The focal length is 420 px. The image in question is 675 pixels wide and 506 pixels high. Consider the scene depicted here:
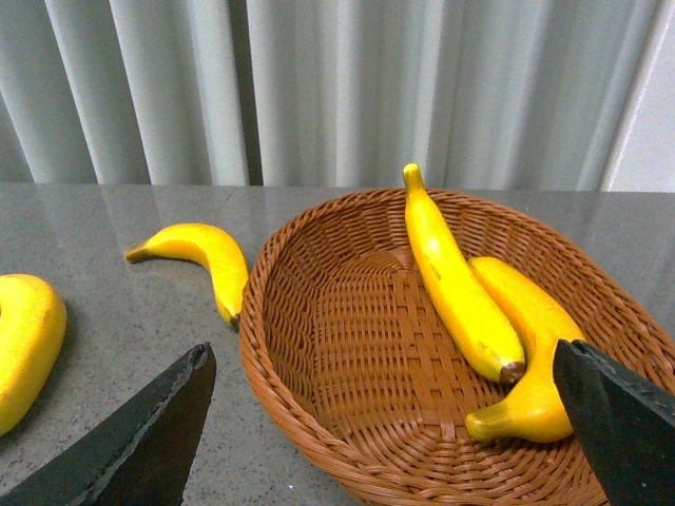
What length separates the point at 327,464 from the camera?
0.173 metres

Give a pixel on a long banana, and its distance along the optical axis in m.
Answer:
[454, 285], 0.321 m

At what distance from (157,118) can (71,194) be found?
0.169 metres

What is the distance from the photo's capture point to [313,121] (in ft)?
2.076

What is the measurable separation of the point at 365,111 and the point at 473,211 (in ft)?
0.888

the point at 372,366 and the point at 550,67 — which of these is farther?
the point at 550,67

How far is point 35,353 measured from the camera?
0.916 ft

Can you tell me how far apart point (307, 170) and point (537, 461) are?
532 millimetres

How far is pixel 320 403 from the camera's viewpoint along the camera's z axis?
0.884 ft

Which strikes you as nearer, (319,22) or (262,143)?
(319,22)

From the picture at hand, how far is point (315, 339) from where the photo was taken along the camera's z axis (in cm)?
32.1

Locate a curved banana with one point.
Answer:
(533,358)

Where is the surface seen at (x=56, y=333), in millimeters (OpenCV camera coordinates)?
(-209, 56, 308)

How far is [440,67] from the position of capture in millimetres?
562

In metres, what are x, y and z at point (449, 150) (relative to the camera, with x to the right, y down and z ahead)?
(0.174, -0.168, 0.653)

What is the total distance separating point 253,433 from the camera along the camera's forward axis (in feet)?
0.863

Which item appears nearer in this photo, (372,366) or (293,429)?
(293,429)

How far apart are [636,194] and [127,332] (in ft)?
2.338

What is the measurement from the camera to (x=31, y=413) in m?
0.274
